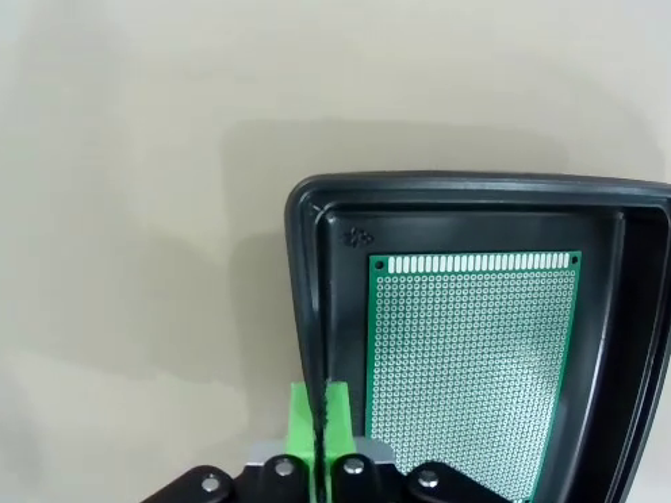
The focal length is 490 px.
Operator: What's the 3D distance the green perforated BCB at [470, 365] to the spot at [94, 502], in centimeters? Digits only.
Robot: 16.8
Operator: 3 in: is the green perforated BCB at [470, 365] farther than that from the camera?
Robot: yep
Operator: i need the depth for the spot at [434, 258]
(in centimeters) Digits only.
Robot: 15.9
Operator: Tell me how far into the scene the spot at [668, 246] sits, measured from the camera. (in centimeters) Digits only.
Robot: 14.3
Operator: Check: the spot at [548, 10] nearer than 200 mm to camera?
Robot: yep
